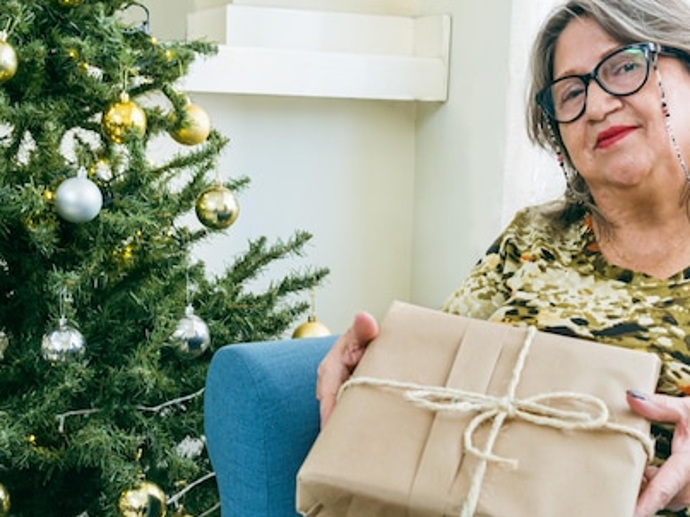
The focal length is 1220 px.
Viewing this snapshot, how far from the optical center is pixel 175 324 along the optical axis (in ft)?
5.86

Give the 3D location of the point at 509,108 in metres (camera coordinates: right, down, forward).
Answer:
(0.34, -0.31, 2.50)

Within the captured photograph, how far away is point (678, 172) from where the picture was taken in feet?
4.89

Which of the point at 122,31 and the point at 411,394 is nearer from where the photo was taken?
the point at 411,394

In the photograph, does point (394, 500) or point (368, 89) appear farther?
point (368, 89)

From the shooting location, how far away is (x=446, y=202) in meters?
2.87

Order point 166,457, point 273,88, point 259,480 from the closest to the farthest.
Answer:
point 259,480 → point 166,457 → point 273,88

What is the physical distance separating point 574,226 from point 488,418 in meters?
0.54

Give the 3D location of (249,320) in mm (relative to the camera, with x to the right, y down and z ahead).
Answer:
(-151, 99, 1937)

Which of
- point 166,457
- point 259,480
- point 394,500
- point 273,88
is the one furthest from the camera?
point 273,88

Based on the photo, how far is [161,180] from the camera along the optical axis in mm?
1900

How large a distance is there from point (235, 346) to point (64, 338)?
0.29 m

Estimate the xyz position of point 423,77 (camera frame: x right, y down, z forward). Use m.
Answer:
(0.18, -0.42, 2.83)

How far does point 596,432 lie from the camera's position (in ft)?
3.63

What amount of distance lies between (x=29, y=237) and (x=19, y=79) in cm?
22

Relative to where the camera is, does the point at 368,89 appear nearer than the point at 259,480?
No

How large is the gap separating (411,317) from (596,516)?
34 centimetres

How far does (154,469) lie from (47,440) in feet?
0.56

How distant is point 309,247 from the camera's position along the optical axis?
2.88 meters

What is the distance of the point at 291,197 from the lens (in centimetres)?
286

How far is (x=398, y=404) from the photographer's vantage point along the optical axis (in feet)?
3.93

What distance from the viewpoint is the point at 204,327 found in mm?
1827

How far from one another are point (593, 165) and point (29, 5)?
82cm
